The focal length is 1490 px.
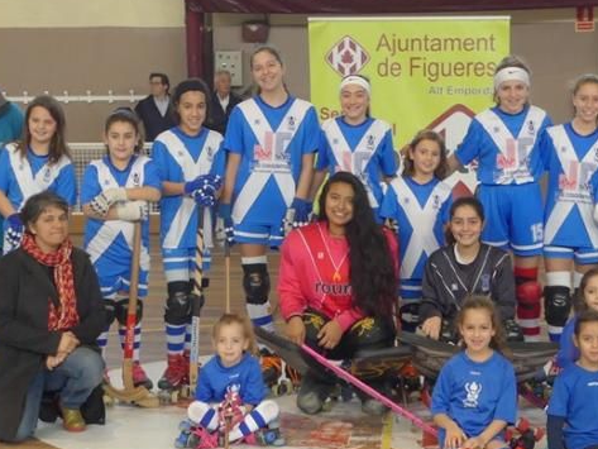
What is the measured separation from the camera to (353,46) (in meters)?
11.4

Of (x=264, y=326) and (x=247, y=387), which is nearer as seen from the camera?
(x=247, y=387)

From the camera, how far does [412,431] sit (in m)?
6.20

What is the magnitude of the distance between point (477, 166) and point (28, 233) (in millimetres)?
2172

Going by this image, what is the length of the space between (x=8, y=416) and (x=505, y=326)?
215 centimetres

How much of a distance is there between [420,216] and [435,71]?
4.47 meters

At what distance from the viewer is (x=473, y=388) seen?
556 centimetres

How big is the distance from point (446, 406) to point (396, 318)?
111 centimetres

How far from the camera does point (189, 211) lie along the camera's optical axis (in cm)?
691

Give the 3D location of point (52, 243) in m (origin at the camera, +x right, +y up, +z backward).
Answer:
(-1.01, -0.08, -6.12)

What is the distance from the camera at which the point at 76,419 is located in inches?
247

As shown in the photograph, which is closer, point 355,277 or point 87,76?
point 355,277

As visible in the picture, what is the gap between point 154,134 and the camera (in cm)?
1334

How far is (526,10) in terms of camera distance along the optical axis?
13.9 meters

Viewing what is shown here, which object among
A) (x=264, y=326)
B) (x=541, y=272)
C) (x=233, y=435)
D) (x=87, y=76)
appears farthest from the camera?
(x=87, y=76)

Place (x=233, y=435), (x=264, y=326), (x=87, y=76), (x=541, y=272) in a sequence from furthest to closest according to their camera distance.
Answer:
(x=87, y=76) > (x=541, y=272) > (x=264, y=326) > (x=233, y=435)

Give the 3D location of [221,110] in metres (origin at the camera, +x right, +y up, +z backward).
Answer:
(-0.69, 1.01, -13.23)

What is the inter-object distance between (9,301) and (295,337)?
1256mm

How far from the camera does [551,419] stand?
5458 mm

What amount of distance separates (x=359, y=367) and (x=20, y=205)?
5.37 feet

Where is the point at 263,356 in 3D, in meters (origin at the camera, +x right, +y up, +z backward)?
(-0.17, -0.63, -7.15)

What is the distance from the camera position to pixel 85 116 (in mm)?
14498

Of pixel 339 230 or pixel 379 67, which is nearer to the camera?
pixel 339 230
